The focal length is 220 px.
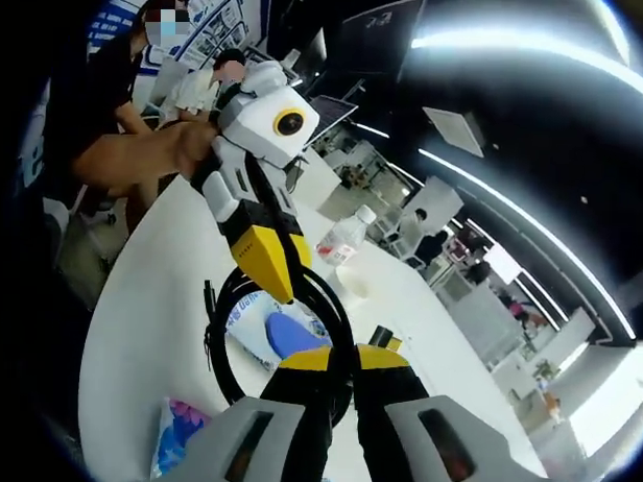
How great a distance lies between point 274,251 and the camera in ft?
0.41

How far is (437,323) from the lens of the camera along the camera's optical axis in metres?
0.71

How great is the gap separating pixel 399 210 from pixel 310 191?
198.8 centimetres

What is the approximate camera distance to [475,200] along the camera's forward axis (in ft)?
14.22

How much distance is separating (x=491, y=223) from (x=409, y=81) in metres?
3.51

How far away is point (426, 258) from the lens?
3.04m

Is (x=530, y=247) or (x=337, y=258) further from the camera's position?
(x=530, y=247)

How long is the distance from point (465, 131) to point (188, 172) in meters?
3.62

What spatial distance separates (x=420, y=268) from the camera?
3.09 m

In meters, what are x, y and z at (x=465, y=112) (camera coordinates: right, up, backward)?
(1.929, 1.833, -2.218)

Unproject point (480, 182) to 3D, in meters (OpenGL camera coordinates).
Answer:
(3.156, 1.230, -3.513)

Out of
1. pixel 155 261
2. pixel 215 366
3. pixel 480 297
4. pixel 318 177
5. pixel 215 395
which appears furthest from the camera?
pixel 318 177

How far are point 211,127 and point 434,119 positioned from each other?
3.93 m

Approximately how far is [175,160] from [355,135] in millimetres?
5771

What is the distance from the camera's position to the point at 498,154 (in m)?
2.50

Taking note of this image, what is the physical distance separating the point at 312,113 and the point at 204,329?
241 mm

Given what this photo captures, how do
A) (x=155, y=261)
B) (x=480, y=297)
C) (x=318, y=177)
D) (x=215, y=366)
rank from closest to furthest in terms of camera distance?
(x=215, y=366)
(x=155, y=261)
(x=480, y=297)
(x=318, y=177)

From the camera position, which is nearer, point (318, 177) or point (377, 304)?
point (377, 304)

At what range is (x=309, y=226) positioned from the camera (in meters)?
0.64

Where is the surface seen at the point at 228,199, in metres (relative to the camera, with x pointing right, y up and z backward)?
(-0.056, 0.025, -0.122)

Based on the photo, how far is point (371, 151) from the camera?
519.0 centimetres

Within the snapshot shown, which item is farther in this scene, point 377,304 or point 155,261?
point 377,304

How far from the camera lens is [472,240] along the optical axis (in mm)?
3196
